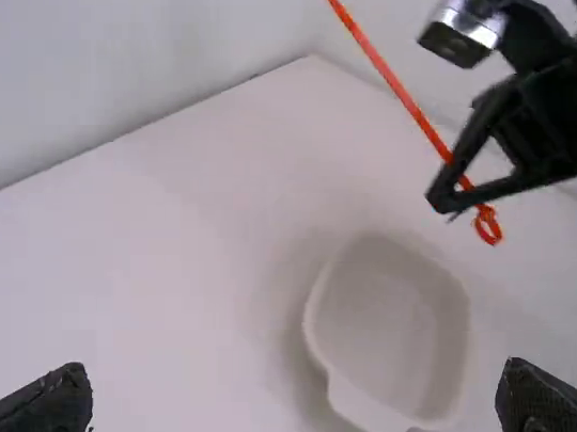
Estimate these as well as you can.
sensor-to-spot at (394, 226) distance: 520 mm
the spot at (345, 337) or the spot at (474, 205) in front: the spot at (474, 205)
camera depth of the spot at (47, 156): 410 mm
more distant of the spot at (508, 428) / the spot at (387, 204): the spot at (387, 204)
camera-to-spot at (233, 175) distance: 489 mm
